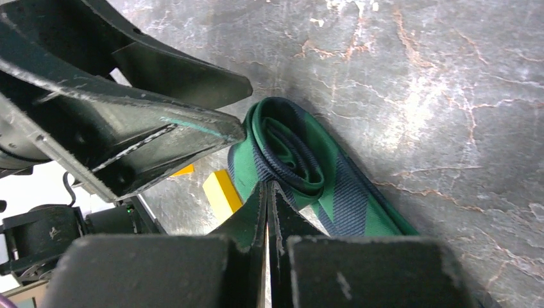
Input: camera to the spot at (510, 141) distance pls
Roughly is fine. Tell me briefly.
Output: I'd say 103 mm.
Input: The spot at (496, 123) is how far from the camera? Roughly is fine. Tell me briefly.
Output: Maybe 106 mm.
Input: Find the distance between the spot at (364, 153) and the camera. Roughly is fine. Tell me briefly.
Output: The depth is 147 mm.
